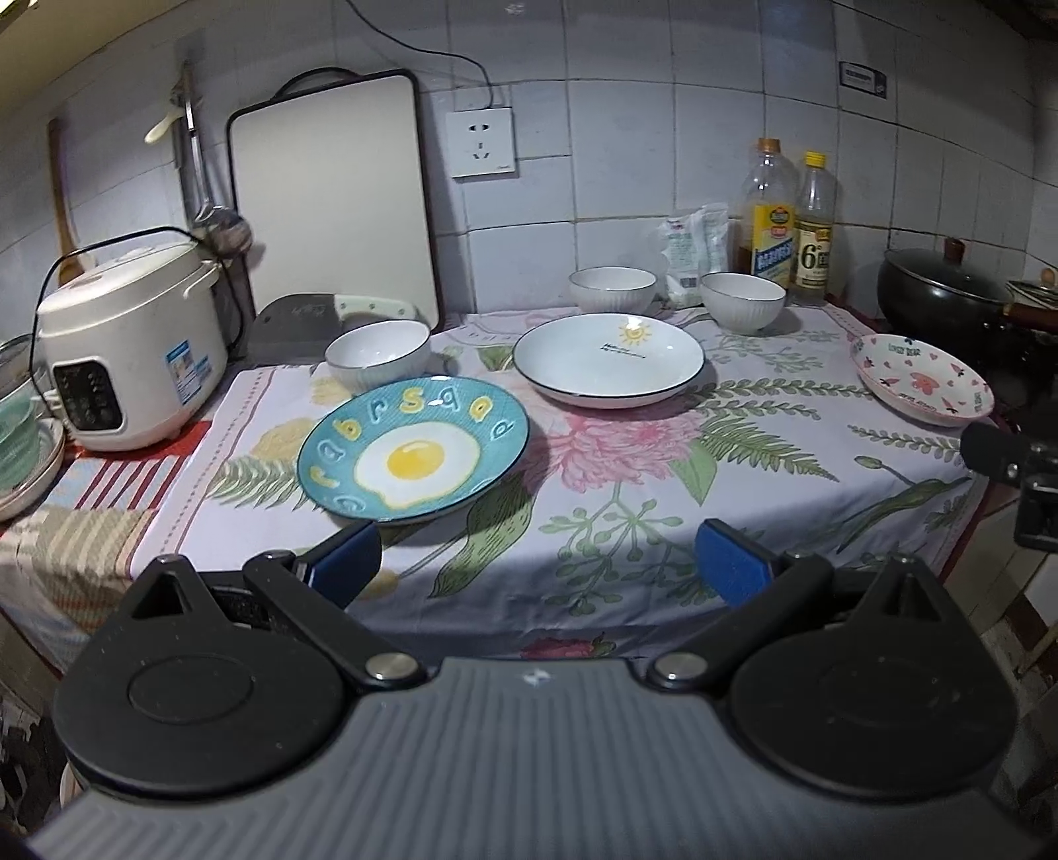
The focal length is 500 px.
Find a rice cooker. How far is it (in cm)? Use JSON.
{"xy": [129, 338], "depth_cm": 39.4}
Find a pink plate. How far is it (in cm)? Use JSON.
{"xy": [923, 387], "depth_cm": 45.3}
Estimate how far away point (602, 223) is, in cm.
66.1
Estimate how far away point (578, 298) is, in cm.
62.7
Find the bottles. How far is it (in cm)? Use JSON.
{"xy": [774, 219], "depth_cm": 61.4}
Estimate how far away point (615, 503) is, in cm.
36.2
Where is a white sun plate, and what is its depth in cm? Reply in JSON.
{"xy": [609, 361], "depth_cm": 55.1}
